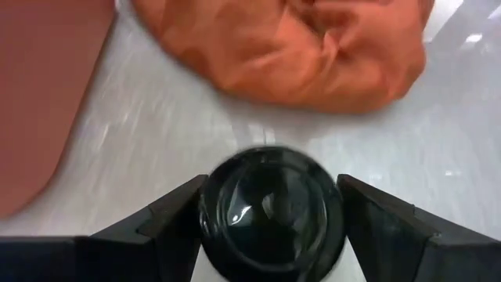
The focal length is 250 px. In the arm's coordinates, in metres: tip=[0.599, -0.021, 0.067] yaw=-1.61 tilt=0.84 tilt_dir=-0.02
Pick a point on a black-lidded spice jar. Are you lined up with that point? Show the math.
Black-lidded spice jar: at (270, 211)
Spot straight below the gripper: (275, 187)
Offset right in the image ≈ -0.004 m
Offset up in the image ≈ -0.016 m
Image right, in the arm's axes = (cos(yaw), sin(yaw)) = (cos(-1.61), sin(-1.61)) = (-0.039, -0.999)
Image up, in the arm's axes = (-sin(yaw), cos(yaw)) = (0.999, -0.039)
Move = offset right * image right + offset up * image up = -0.004 * (-0.039, -0.999) + (-0.016) * (0.999, -0.039) = (-0.016, 0.005) m
Target = tip + move = (0.599, -0.021) + (-0.016, 0.005) = (0.583, -0.016) m
Length of the move = sqrt((-0.016)^2 + 0.005^2) = 0.017 m
Lined up (within 0.02 m)? 0.017 < 0.02, so yes
